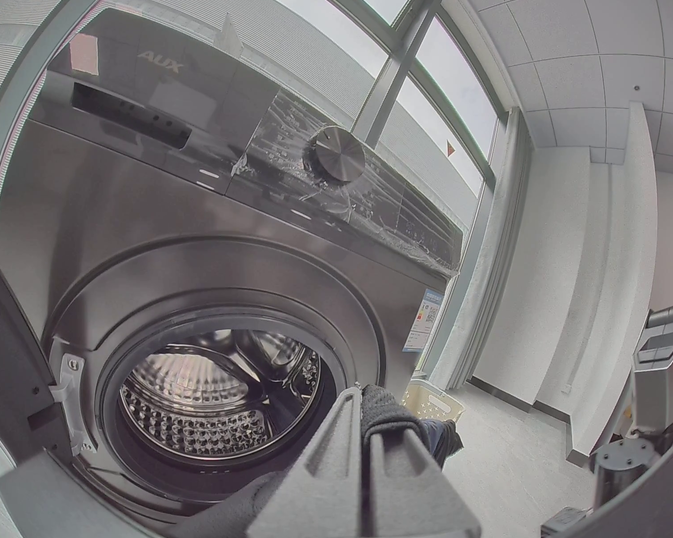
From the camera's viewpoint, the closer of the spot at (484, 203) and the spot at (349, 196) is the spot at (349, 196).
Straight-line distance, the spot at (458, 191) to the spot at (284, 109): 1.87 m.
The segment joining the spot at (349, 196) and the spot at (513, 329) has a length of 2.45 m.
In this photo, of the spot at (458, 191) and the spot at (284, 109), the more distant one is the spot at (458, 191).
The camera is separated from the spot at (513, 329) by 1.84 m.
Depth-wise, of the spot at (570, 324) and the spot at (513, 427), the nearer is the spot at (513, 427).
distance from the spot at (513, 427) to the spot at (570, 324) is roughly 1.16 m
